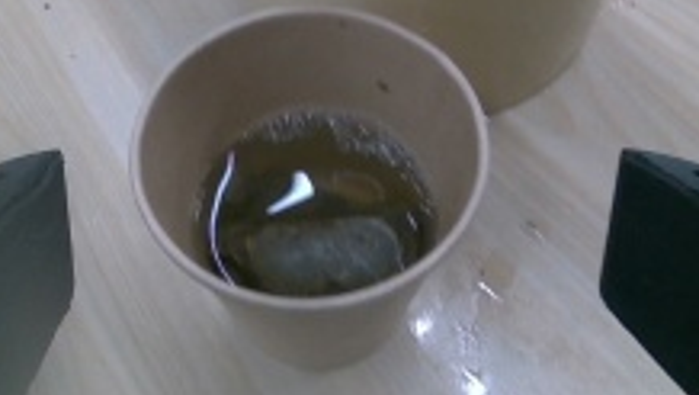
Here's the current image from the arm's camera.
**how far is it the spot at pixel (447, 62) to the spot at pixel (690, 123)
Options: 219 millimeters | 130 millimeters | 77 millimeters**
130 millimeters

**I'm trying to figure out how much farther back the spot at pixel (690, 123) is than the spot at pixel (418, 252). Any idea?
Options: 36 millimeters | 75 millimeters**
75 millimeters

**Quick one: depth of the spot at pixel (145, 194)?
Options: 141 millimeters | 302 millimeters**
141 millimeters

**Depth estimate for the spot at pixel (626, 268), please.
Options: 98 millimeters | 59 millimeters | 36 millimeters**
98 millimeters

**how far is the spot at pixel (585, 168) from the spot at pixel (161, 367) in real life
Options: 302 millimeters | 148 millimeters | 615 millimeters**
148 millimeters

